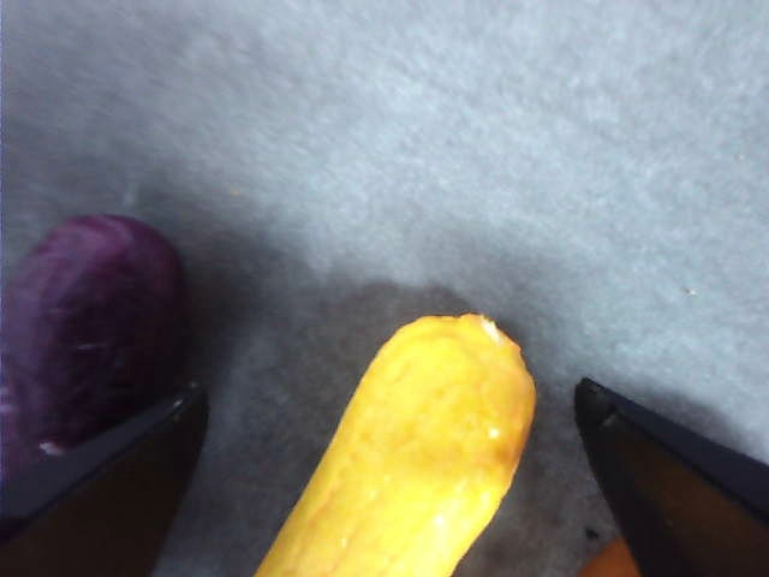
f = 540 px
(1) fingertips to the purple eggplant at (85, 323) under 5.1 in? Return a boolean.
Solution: True
